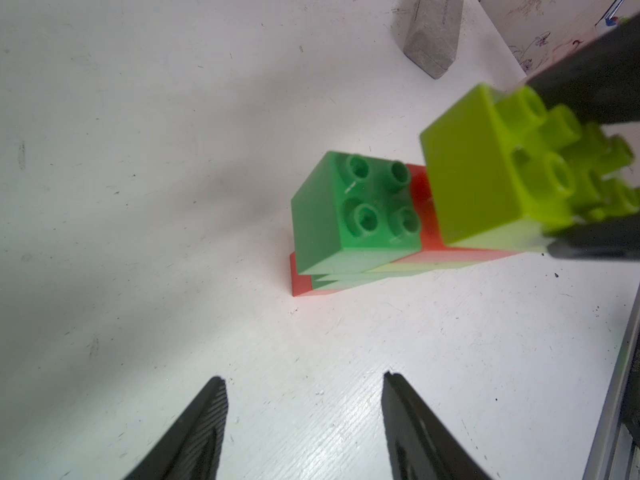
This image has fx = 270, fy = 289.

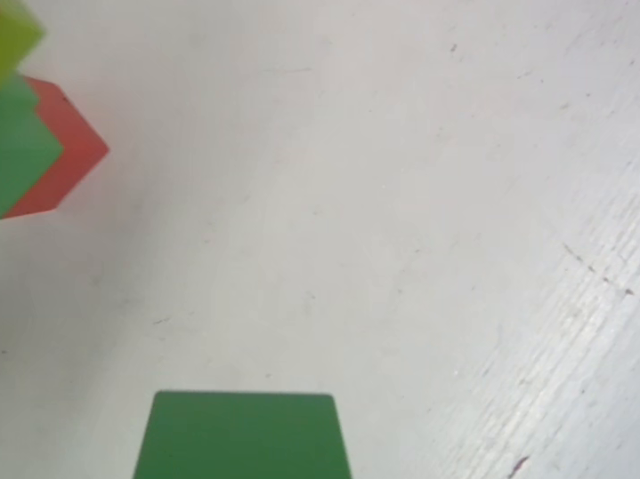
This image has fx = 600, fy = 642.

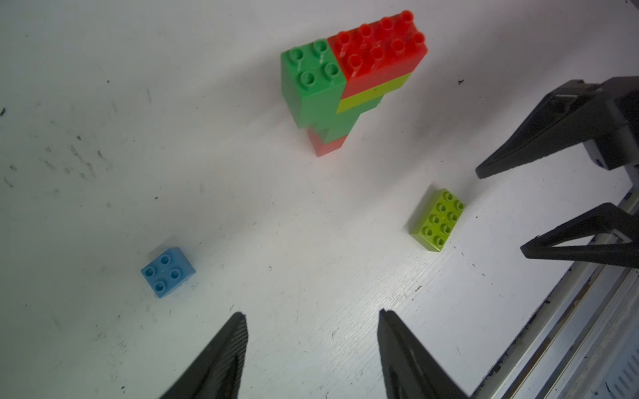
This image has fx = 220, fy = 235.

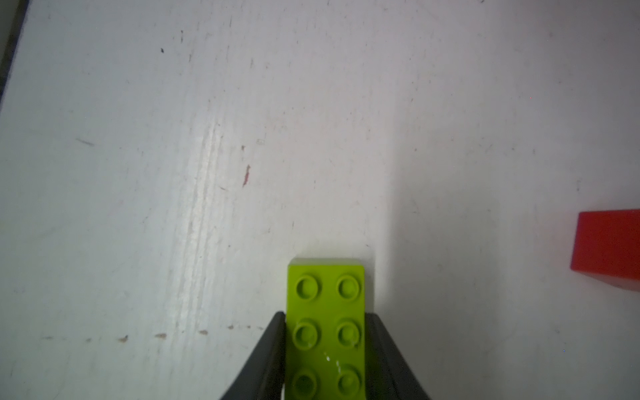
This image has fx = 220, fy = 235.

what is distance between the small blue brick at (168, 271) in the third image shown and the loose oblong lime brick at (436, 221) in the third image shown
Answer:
28.3 centimeters
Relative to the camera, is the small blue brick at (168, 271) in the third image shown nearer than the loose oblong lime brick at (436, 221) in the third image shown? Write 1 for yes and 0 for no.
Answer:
1
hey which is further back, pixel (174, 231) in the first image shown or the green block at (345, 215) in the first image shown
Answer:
pixel (174, 231) in the first image shown
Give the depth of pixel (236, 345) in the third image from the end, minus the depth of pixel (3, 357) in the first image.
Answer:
8.9 centimeters
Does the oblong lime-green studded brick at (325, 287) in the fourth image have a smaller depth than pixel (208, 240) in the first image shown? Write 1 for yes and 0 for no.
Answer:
1
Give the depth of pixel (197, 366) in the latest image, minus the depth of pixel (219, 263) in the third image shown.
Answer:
-13.6 centimeters
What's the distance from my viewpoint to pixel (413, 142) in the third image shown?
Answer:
29.3 centimeters
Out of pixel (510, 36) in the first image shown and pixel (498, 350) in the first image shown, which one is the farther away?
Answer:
pixel (510, 36) in the first image shown
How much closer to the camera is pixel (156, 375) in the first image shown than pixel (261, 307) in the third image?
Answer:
7.8 centimeters
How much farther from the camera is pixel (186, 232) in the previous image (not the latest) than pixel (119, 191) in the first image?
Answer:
6.4 centimeters
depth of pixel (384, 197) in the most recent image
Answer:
11.9 centimeters
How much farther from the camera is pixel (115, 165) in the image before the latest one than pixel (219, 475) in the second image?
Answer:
15.4 centimeters
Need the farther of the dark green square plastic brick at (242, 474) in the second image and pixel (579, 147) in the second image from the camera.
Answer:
pixel (579, 147) in the second image
